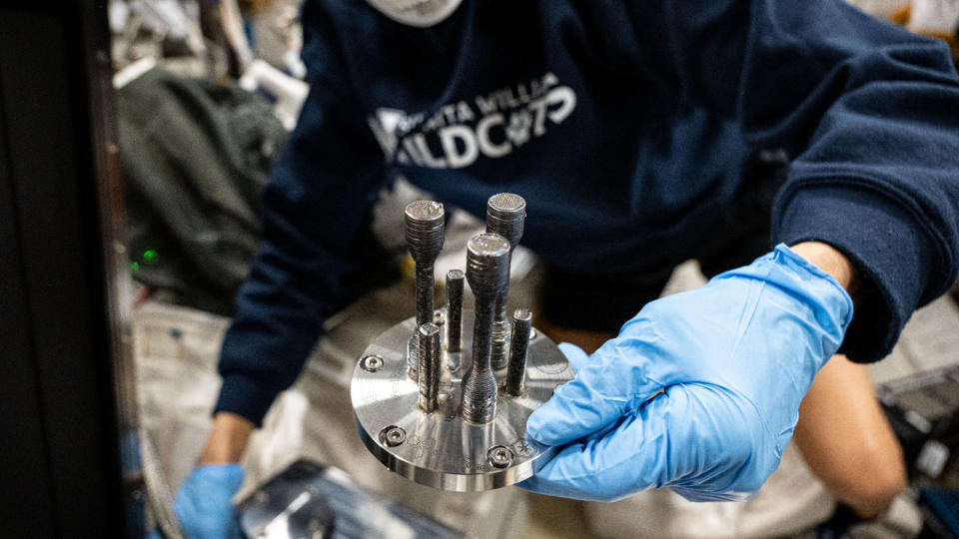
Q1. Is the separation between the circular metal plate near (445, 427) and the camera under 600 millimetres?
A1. Yes.

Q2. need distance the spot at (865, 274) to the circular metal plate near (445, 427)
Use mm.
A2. 223

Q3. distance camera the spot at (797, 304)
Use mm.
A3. 368

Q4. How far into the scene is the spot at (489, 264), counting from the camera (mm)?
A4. 261

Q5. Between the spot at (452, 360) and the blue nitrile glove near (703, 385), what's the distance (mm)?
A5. 114

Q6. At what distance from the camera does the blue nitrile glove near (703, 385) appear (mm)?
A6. 349

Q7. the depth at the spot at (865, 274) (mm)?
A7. 381

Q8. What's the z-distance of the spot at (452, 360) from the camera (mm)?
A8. 336

